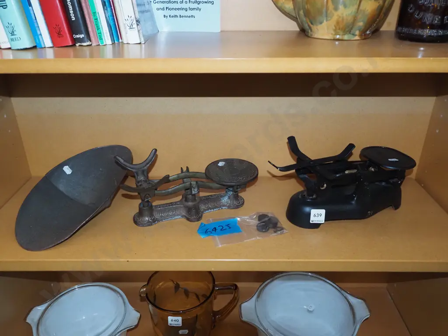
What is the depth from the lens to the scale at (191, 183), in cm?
69.0
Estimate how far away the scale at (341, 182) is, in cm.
69.1
